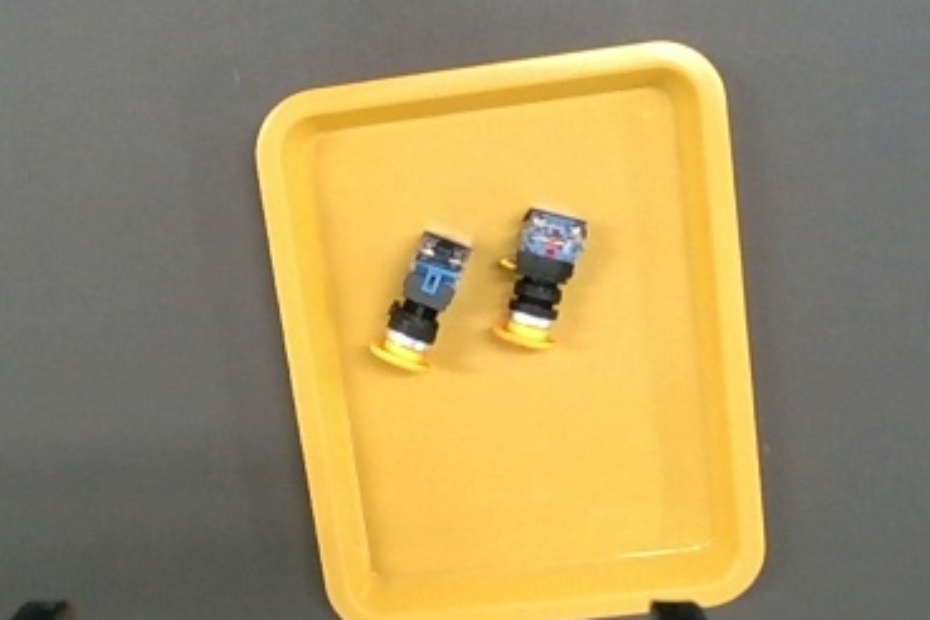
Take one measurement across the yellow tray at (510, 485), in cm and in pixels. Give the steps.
Physical size: about 26.6 cm
Edges: (291, 369), (745, 316)
Apparent size = sqrt((745 - 291)^2 + (369 - 316)^2) = 457 px
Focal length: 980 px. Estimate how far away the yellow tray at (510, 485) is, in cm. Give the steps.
Distance = focal length * physical size / apparent size = 980 * 26.6 / 457 = 57.0 cm
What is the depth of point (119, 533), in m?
0.636
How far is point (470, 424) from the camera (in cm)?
60.4
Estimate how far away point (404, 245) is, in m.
0.588
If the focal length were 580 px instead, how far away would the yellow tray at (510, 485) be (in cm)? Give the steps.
Distance = focal length * physical size / apparent size = 580 * 26.6 / 457 = 33.8 cm
